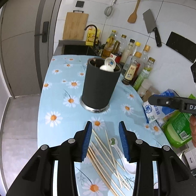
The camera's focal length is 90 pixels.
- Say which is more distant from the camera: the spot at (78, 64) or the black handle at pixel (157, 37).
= spot at (78, 64)
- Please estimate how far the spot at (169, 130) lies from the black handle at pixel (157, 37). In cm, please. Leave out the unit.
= 46.1
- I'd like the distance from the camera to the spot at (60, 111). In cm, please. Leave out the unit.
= 30.6
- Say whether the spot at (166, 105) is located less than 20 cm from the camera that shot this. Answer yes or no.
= Yes.
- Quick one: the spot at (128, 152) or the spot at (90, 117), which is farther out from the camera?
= spot at (90, 117)
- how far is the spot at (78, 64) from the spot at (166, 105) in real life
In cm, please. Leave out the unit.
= 56.8
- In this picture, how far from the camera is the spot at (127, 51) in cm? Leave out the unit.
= 52.4
